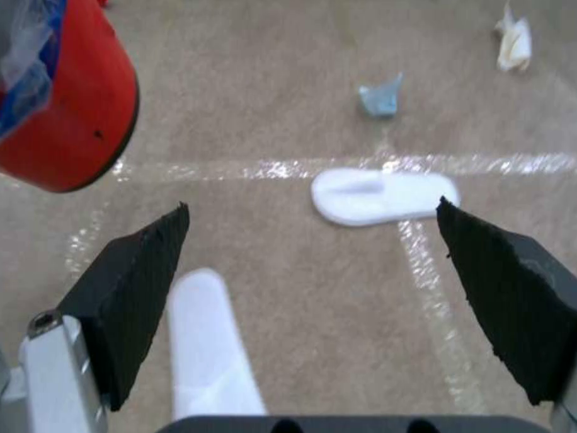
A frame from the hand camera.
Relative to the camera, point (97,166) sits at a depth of 327 millimetres.
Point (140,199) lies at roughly 557 millimetres from the camera.
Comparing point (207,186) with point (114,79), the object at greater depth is point (207,186).
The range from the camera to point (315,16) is 981 millimetres.
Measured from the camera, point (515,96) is 767 millimetres away.
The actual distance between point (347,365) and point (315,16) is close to 851 millimetres.
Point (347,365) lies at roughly 408 millimetres from the camera.
